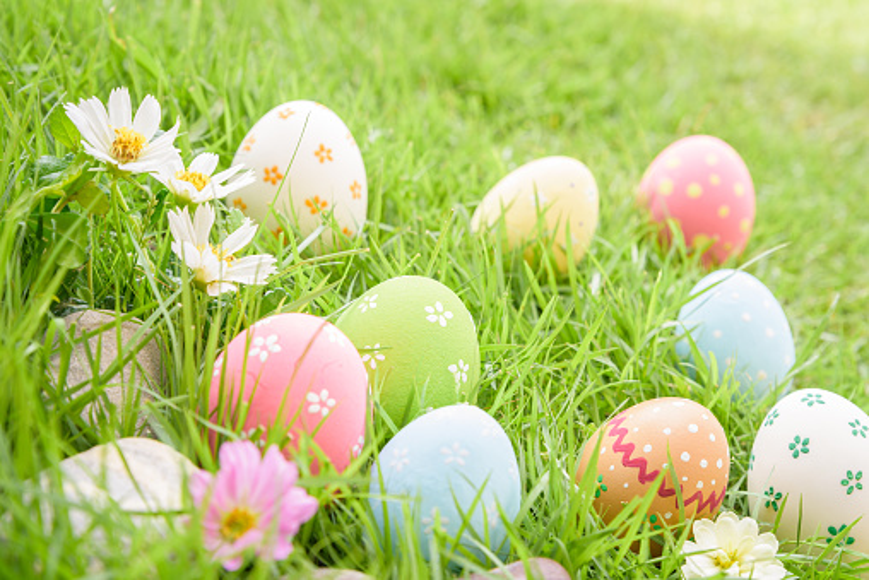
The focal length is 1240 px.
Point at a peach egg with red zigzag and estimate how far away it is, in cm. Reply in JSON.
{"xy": [656, 455], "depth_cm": 39.9}
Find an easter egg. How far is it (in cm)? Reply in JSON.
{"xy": [295, 384], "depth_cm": 36.9}
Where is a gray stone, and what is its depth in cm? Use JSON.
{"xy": [125, 481], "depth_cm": 33.0}
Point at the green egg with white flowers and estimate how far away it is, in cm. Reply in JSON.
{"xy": [414, 344], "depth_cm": 40.3}
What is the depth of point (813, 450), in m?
0.414
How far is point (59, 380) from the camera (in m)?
0.354
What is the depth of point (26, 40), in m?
0.542
